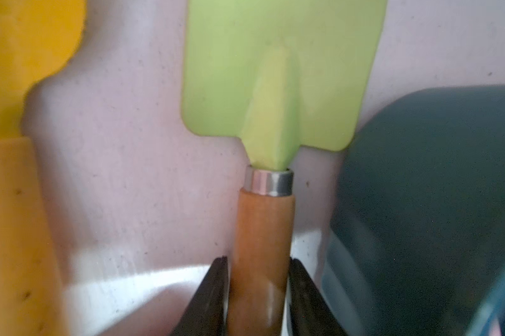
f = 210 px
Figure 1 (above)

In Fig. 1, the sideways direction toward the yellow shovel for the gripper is left.
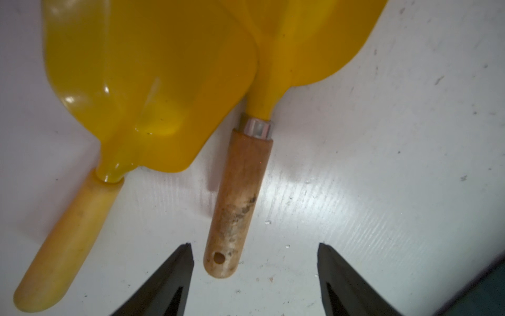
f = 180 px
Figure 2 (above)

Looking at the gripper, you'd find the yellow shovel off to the left in this shot.
